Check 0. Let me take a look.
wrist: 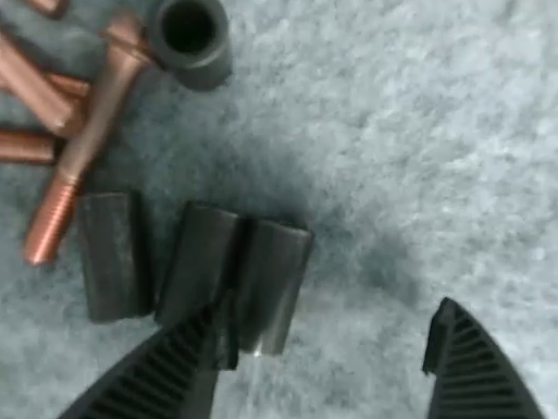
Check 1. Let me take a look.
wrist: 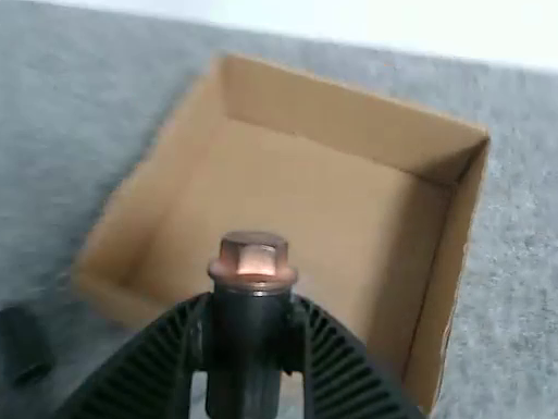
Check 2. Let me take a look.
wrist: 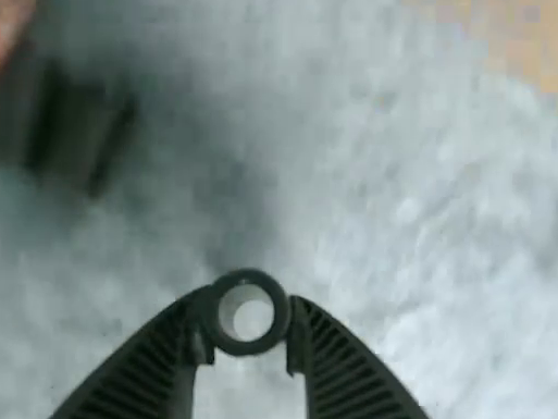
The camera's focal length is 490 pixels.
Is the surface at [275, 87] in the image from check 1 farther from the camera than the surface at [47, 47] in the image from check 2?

Yes.

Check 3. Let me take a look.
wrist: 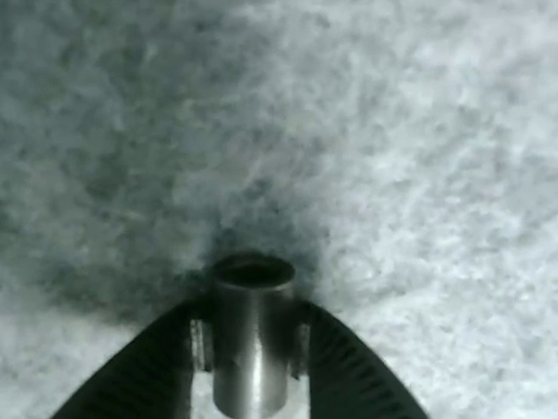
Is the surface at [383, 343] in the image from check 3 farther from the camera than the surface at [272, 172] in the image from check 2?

No.

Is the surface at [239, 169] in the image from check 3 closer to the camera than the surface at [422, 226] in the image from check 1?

Yes.

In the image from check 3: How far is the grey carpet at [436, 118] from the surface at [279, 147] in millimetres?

Around 32 millimetres.

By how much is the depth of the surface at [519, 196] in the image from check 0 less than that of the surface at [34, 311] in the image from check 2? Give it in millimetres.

24 millimetres.

